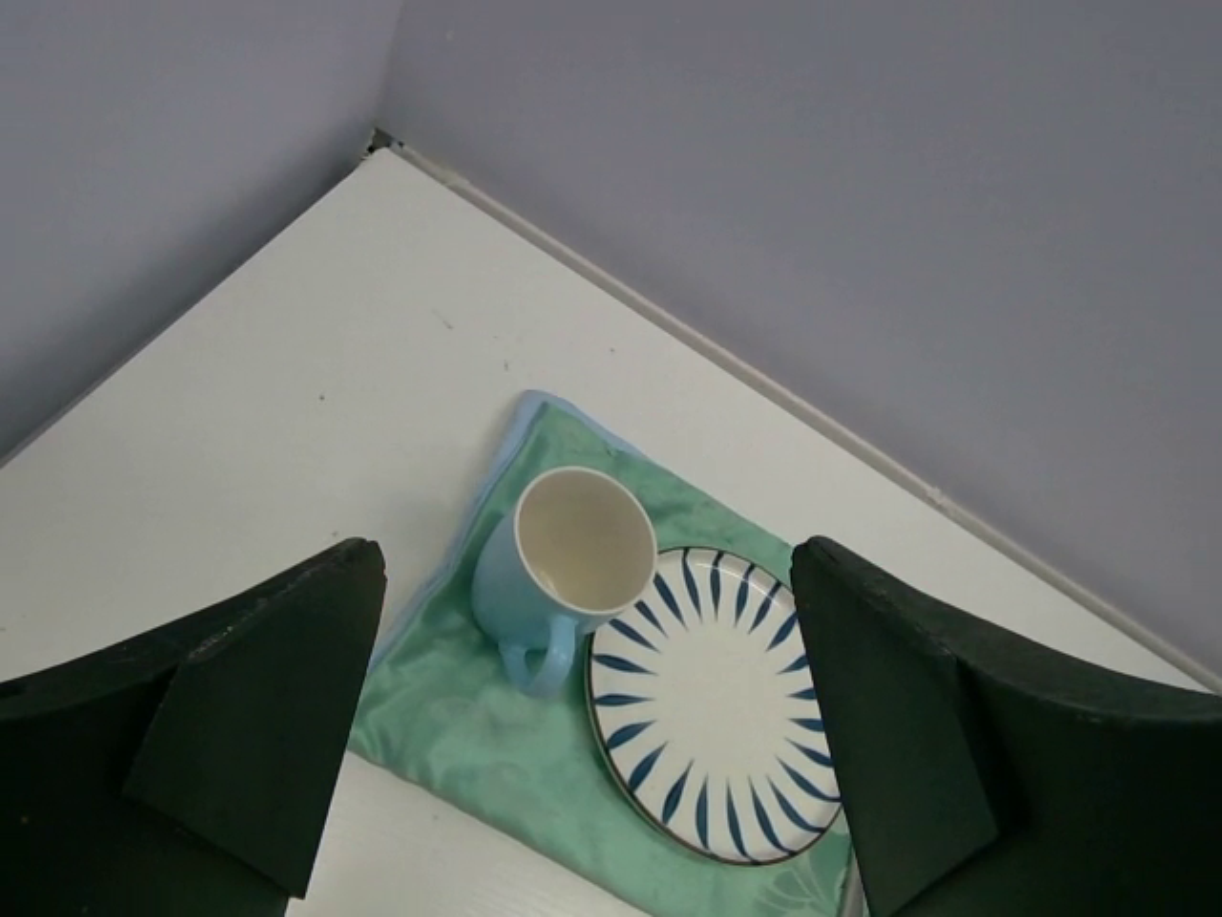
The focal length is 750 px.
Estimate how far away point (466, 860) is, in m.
0.37
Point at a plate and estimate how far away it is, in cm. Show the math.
Location: (716, 698)
Edge pixels: (667, 551), (740, 861)
Size in the image = sqrt((740 - 667)**2 + (861 - 551)**2) = 318 px
True size ~ 19.4 cm
Depth = focal length * true size / size in the image = 750 * 19.4 / 318 = 45.8 cm
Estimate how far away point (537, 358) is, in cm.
57.5
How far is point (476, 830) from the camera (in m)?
0.38
